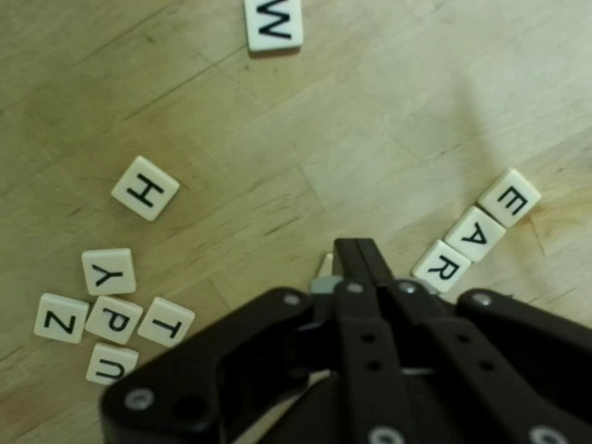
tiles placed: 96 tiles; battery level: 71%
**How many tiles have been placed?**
96 tiles

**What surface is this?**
It is a light wooden surface with visible grain.

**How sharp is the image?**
Slightly soft, but letters are readable.

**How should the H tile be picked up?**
Grip it gently by opposite edges.

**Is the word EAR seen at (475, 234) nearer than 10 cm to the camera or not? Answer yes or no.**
No.

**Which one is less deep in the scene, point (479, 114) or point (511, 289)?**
Point (479, 114).

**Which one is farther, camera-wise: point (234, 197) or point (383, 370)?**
Point (234, 197).

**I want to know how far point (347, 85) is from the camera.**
16.8 cm.

